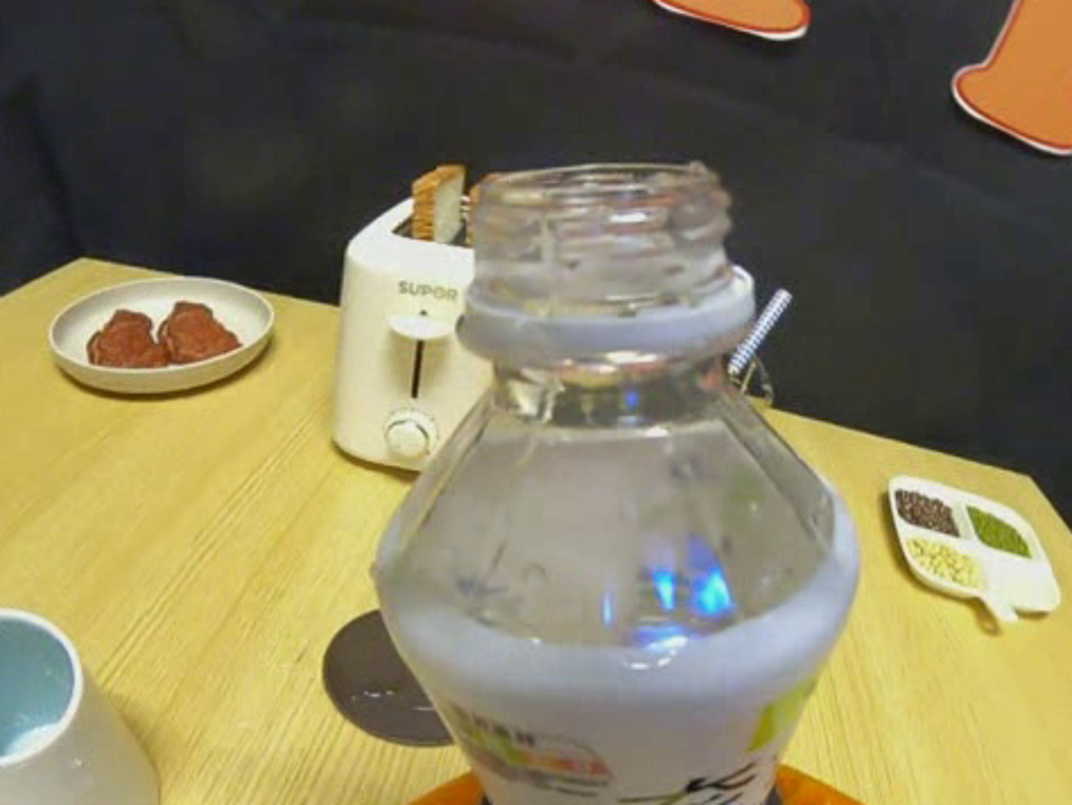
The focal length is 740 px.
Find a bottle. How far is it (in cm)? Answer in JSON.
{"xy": [618, 575], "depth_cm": 7.4}
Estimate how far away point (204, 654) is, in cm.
30.3
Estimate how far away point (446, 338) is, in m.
0.419
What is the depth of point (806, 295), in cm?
67.4
